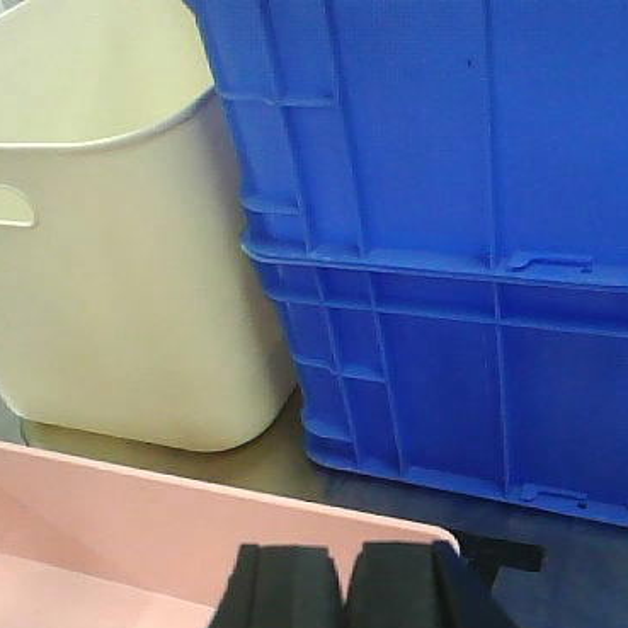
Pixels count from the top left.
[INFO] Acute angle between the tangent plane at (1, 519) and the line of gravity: 3 degrees
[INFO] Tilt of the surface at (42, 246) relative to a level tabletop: 85 degrees
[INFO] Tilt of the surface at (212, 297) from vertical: 4 degrees
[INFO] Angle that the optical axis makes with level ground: 35 degrees
